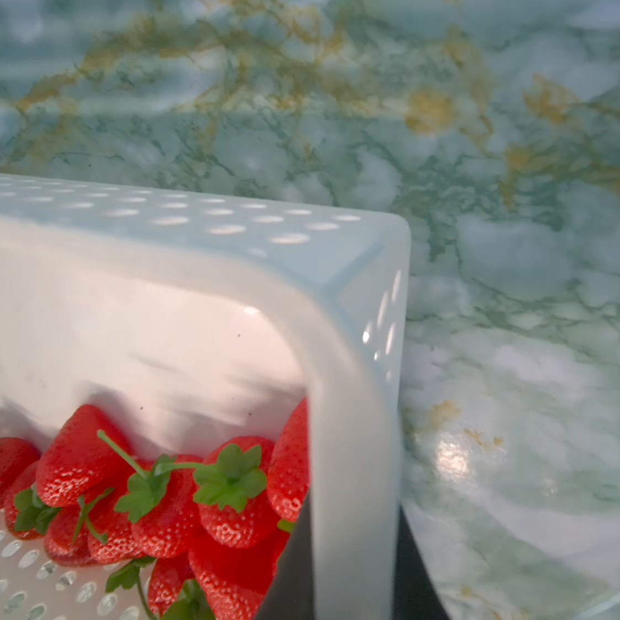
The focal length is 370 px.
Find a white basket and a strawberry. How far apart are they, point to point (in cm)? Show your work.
White basket: pixel (66, 284), depth ≈ 18.0 cm
Strawberry: pixel (77, 460), depth ≈ 17.9 cm
Offset across the image ≈ 8.1 cm
Depth offset = 18.0 - 17.9 = 0.1 cm
Distance = sqrt(offset across the image^2 + depth offset^2) = sqrt(8.1^2 + 0.1^2) = 8.1 cm
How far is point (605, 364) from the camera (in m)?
0.119
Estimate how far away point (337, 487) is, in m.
0.063
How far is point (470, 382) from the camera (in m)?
0.134
